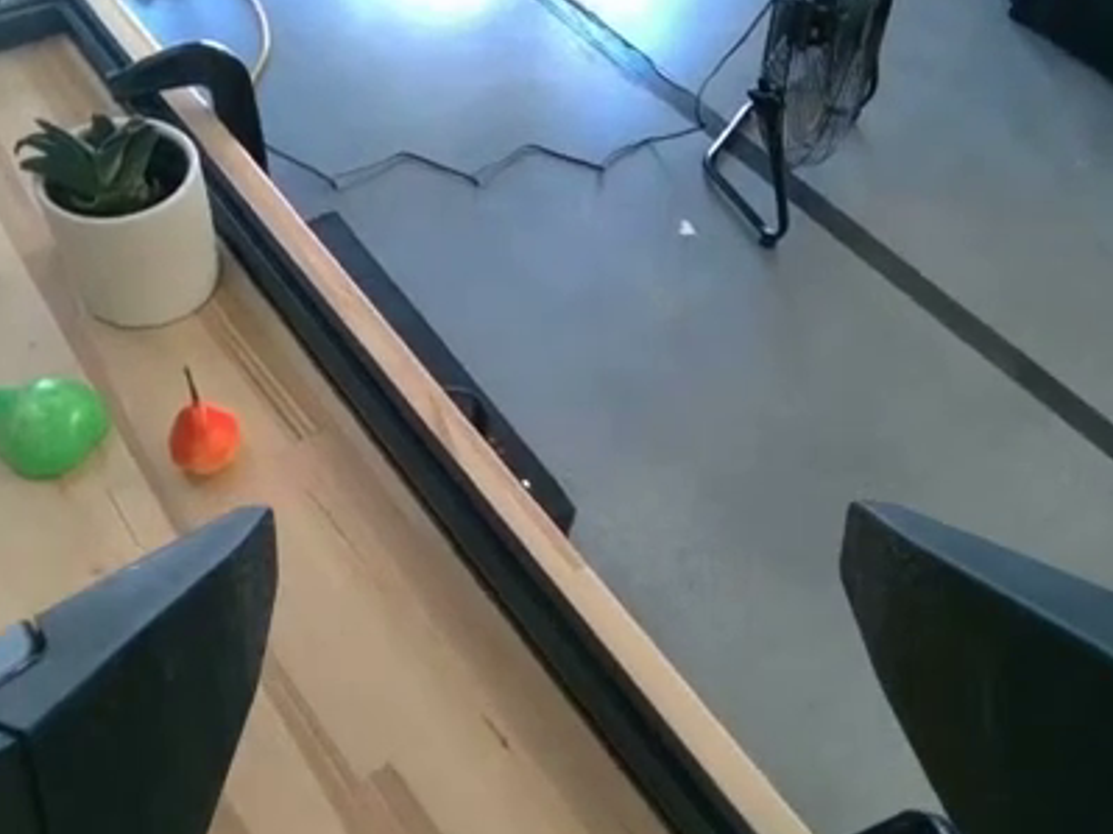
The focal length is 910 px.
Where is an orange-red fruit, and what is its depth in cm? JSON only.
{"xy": [202, 436], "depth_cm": 39.5}
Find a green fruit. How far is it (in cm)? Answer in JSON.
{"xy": [40, 425], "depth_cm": 39.8}
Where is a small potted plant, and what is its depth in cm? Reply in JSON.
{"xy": [126, 210], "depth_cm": 42.6}
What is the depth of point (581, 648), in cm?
36.2
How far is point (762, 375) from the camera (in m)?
1.595
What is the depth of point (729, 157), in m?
1.951
